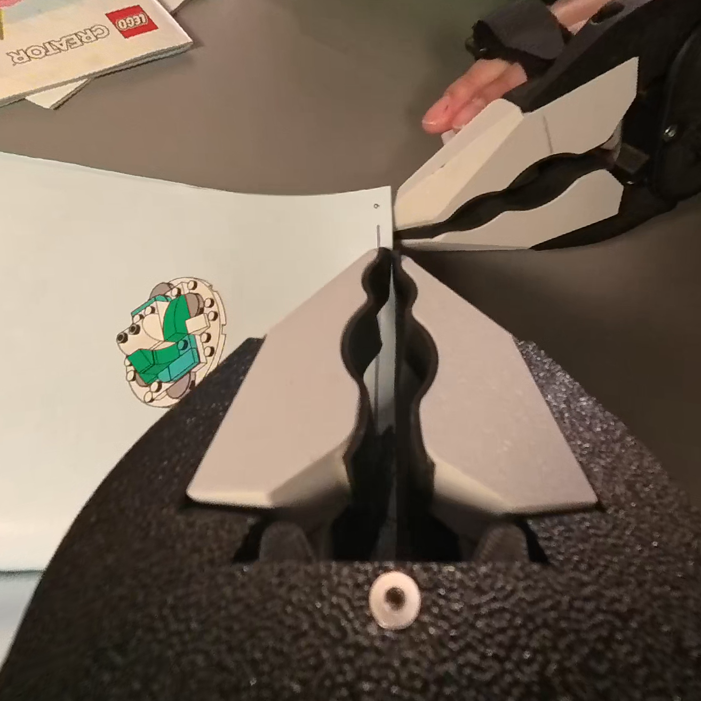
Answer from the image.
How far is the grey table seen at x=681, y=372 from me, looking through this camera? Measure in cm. 17.9
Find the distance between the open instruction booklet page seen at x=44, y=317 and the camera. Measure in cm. 14.3
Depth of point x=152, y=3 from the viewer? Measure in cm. 18.5
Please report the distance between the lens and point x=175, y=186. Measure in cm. 16.6
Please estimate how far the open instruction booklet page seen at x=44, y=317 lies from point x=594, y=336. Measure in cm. 20.3
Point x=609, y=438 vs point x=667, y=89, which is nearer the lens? point x=609, y=438
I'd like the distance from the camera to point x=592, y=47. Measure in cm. 11.4
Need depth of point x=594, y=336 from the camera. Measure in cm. 17.7
